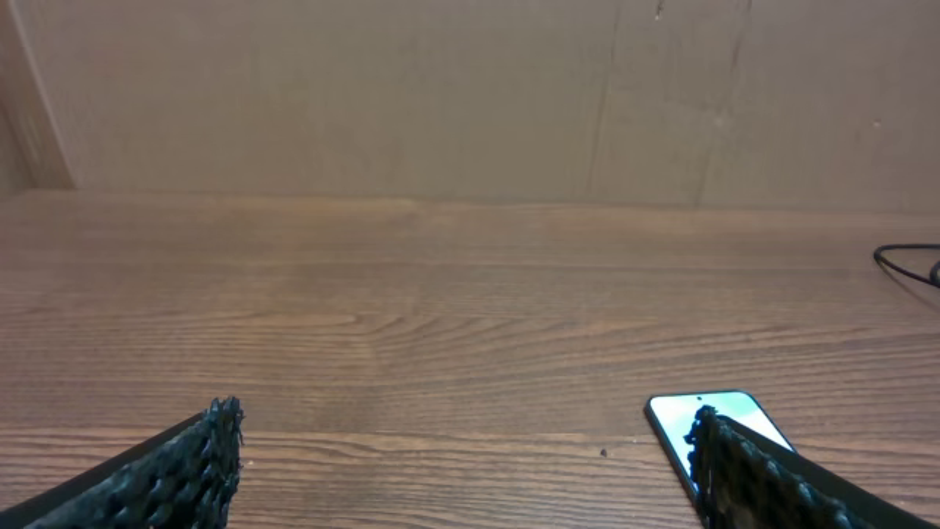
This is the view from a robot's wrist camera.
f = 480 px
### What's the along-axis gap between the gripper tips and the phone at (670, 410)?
16.8cm forward.

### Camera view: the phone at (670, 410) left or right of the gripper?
Confirmed: right.

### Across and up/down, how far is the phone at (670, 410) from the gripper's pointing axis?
The gripper should go 13.1cm right and 15.1cm down.

